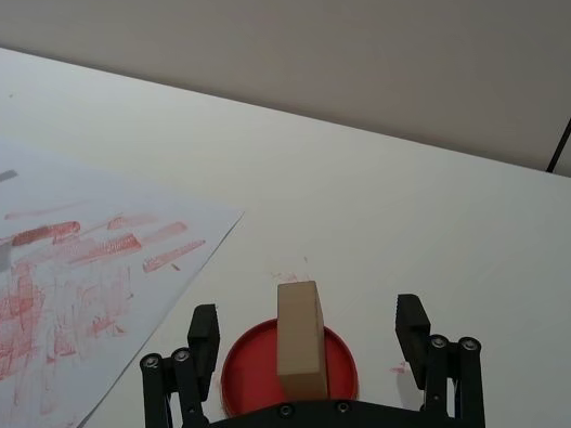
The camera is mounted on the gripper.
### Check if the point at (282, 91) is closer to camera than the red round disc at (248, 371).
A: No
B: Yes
A

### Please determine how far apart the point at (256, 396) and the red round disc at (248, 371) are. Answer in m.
0.012 m

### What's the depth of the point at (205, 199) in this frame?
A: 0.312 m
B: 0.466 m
A

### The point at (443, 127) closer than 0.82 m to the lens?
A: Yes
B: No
A

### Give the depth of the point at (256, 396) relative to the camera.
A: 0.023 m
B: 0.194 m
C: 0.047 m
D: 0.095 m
B

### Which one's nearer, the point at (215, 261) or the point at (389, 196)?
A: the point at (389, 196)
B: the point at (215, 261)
B

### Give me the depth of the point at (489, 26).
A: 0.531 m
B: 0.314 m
B

